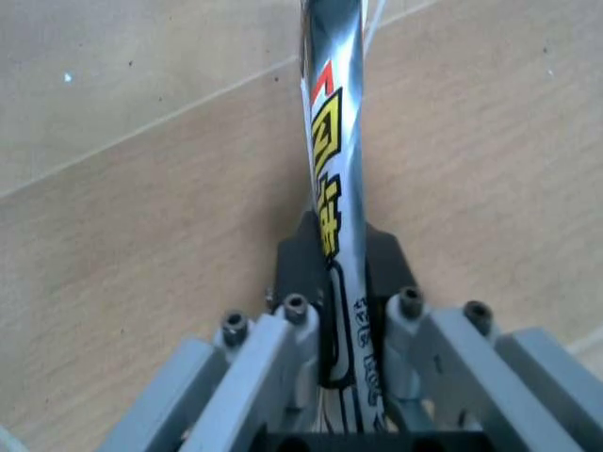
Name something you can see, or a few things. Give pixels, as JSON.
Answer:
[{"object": "thin silvery wrapper", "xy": [334, 180]}]

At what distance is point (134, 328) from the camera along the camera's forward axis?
0.146 meters

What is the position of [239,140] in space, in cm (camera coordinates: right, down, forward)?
(-3.3, -3.7, 17.3)

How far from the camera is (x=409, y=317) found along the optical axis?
3.43 inches

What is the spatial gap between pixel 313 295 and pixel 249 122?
106 millimetres

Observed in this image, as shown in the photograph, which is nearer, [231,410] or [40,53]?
[231,410]

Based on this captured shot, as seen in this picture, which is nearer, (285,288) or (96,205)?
(285,288)

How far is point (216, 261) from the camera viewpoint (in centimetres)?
15.5

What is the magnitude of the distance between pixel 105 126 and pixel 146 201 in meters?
0.046

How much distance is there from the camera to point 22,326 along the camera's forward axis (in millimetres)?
142

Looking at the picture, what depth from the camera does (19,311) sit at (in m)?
0.144

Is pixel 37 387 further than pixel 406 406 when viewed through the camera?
Yes

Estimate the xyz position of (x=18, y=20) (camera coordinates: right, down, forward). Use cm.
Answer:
(-16.8, -9.4, 18.0)

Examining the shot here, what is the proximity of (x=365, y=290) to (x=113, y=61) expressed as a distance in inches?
6.98

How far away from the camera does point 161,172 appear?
0.545 ft

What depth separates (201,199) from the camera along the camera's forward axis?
0.163 meters

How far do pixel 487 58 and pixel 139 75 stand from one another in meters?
0.206

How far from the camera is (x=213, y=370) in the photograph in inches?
3.02
